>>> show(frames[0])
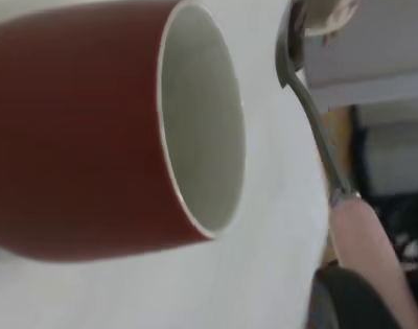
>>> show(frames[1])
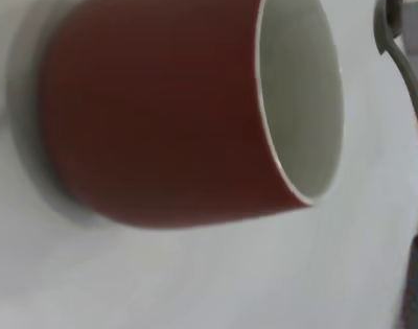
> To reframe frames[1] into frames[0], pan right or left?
Right.
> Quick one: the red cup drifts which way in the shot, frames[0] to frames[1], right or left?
Right.
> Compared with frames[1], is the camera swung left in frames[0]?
No.
